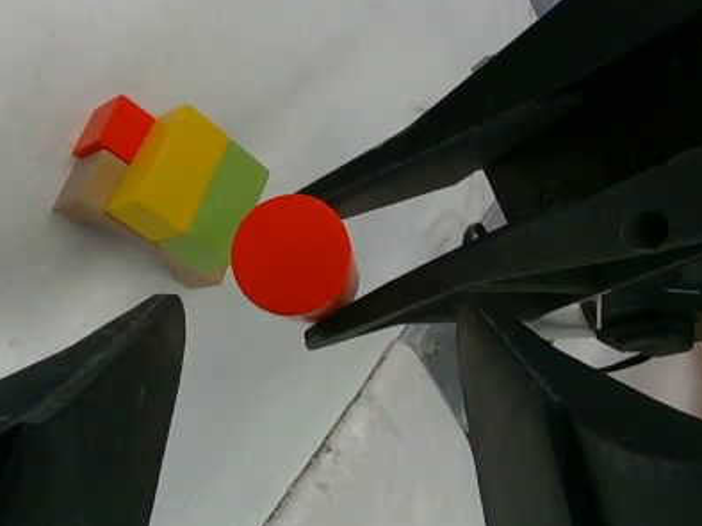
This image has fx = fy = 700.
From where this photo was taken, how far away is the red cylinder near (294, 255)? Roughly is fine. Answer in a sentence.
The red cylinder near (294, 255) appears at a camera distance of 142 millimeters.

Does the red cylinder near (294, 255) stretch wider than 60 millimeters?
No

